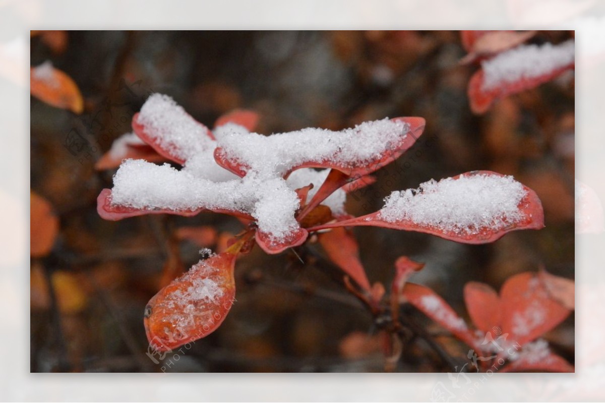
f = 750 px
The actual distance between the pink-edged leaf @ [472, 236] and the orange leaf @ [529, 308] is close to 4 cm.
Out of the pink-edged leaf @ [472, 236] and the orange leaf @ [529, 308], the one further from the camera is the orange leaf.
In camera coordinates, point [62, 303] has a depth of 12 cm.
